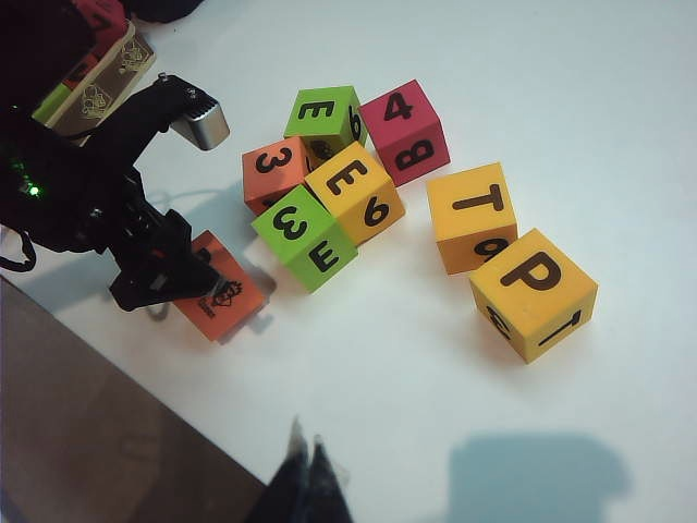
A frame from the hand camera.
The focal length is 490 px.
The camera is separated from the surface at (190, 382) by 385 mm.
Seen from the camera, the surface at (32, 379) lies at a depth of 1517 mm.
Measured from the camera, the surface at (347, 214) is 356 mm away.
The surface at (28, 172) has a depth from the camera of 256 mm.
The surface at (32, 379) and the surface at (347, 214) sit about 1571 mm from each other.
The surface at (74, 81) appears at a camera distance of 581 mm.
